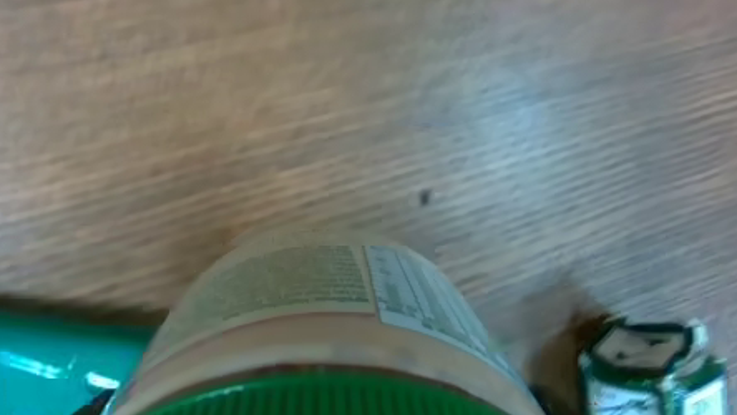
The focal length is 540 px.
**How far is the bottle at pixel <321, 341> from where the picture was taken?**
Estimated at 6.0 cm.

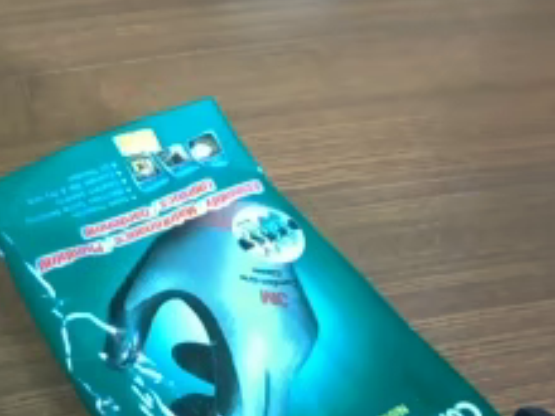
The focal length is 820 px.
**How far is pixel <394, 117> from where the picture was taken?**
Estimated at 45.8 cm.

